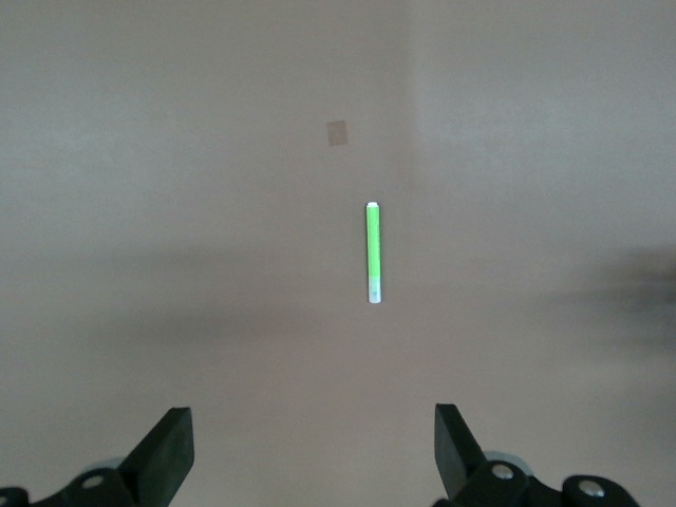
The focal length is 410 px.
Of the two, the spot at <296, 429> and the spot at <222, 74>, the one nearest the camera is the spot at <222, 74>.
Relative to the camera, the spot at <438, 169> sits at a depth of 0.521 metres.
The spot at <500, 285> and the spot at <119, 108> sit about 0.542 metres from each other.
